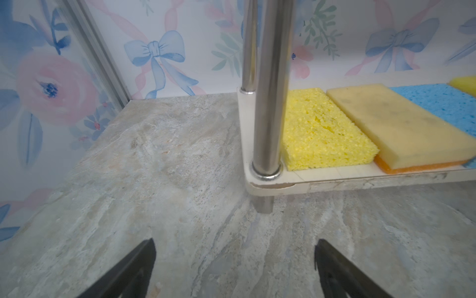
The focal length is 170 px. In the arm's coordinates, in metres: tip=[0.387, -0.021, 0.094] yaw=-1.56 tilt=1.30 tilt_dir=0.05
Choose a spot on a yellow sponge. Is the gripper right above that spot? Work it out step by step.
Yellow sponge: pixel (324, 141)
Going straight down, the gripper lands at: (242, 286)
Error right in the image ≈ 0.084 m
Error up in the image ≈ 0.082 m
Image right, in the arm's axes = (cos(yaw), sin(yaw)) = (cos(-1.56), sin(-1.56)) = (0.011, -1.000)
Image up, in the arm's axes = (-sin(yaw), cos(yaw)) = (1.000, 0.011)
Move = error right · image right + error up · image up = 0.084 · (0.011, -1.000) + 0.082 · (1.000, 0.011) = (0.083, -0.083) m
Goal = tip + move = (0.387, -0.021) + (0.083, -0.083) = (0.470, -0.104) m
Distance to move = √(0.083² + (-0.083)²) = 0.117 m
Lined up (within 0.02 m)? 0.117 ≥ 0.02, so no
